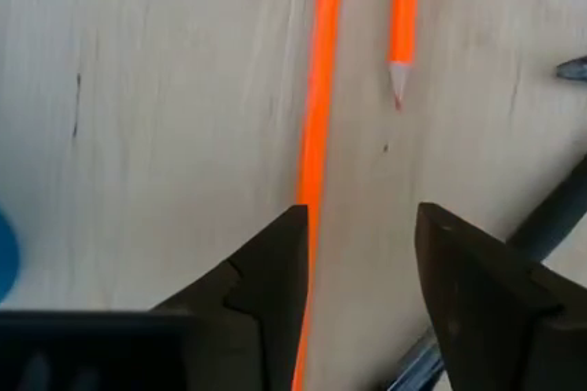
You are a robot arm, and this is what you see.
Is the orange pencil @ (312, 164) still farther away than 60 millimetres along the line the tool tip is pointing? No.
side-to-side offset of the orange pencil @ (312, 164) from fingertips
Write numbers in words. Ten millimetres to the left.
